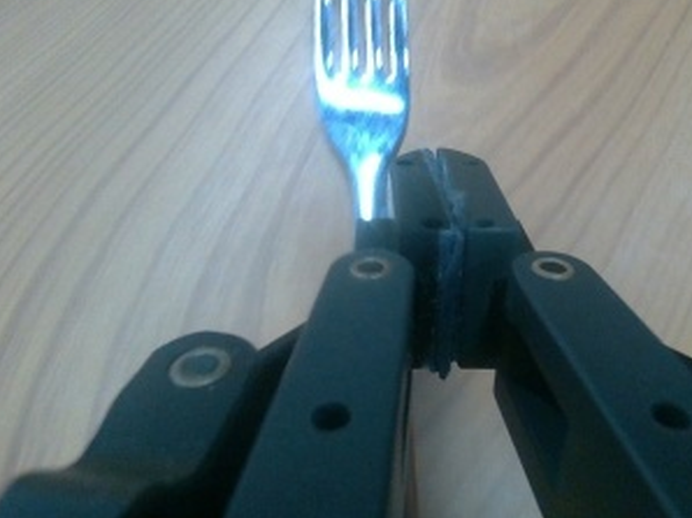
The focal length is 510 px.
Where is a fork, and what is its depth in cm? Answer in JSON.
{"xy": [361, 12], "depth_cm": 12.4}
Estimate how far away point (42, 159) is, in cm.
11.9
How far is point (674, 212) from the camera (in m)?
0.14
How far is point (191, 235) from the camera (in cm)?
12.1
